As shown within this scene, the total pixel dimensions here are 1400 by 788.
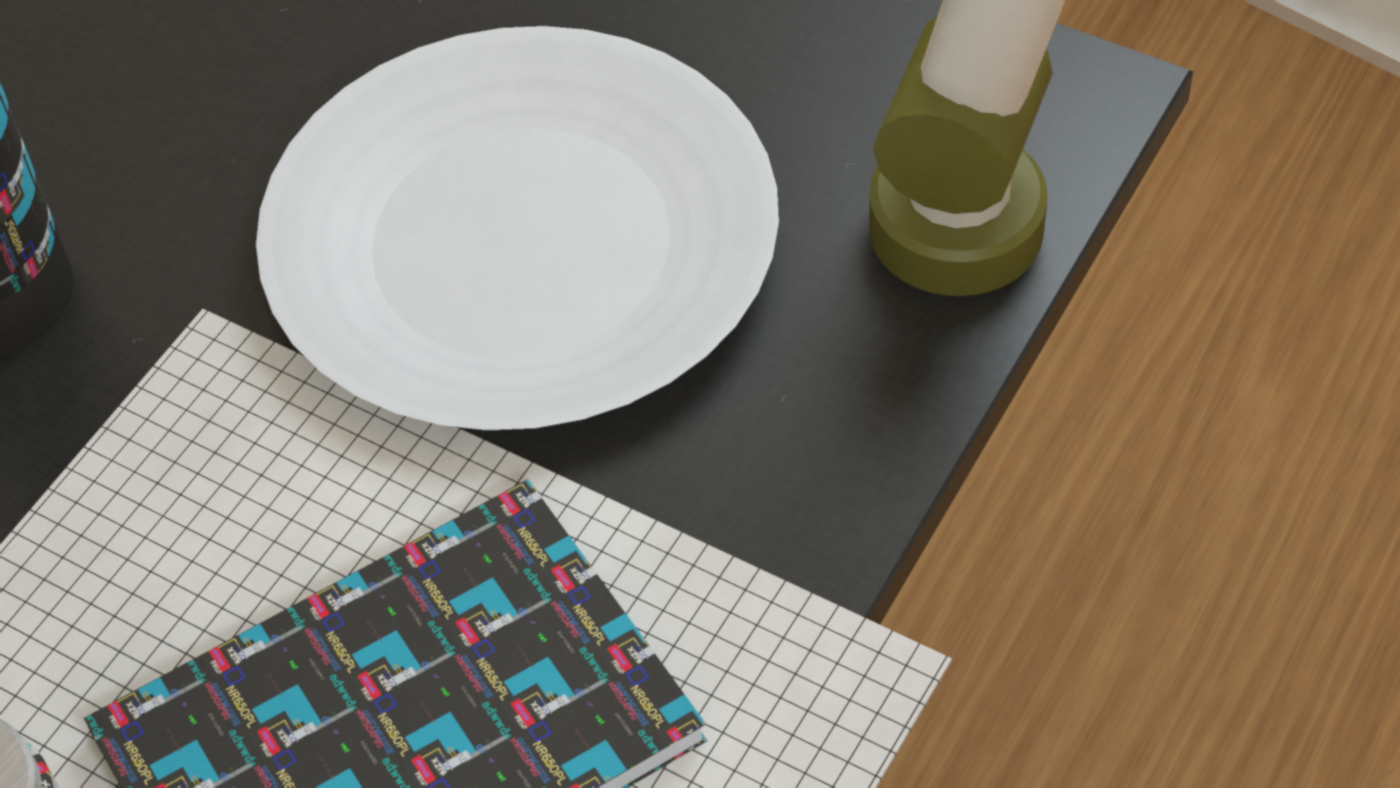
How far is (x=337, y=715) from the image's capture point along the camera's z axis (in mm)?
1136

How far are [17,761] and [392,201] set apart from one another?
0.424 m

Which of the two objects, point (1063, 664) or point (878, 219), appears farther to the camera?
point (1063, 664)

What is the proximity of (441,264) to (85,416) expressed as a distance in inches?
7.63

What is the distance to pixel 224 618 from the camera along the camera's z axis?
118.7cm

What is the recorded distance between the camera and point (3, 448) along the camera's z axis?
4.111 feet

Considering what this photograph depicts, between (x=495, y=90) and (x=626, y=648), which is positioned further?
(x=495, y=90)

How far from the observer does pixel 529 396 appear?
1240 mm

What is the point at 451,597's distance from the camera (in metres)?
1.169

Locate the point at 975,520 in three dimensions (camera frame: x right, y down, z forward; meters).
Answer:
(0.209, 0.096, 1.932)

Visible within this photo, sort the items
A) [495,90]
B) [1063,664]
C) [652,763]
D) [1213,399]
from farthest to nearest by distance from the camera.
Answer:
[1213,399], [1063,664], [495,90], [652,763]

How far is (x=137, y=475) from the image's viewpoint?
123.7 cm

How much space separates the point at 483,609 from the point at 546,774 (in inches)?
3.57

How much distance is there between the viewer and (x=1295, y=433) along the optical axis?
1.967 meters

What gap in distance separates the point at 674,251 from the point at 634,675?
25.7 cm

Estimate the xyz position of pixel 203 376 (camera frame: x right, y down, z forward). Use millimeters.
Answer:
(-248, -9, 1271)

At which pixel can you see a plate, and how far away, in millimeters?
(517, 228), 1317 millimeters

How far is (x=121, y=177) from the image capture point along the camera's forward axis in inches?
53.32
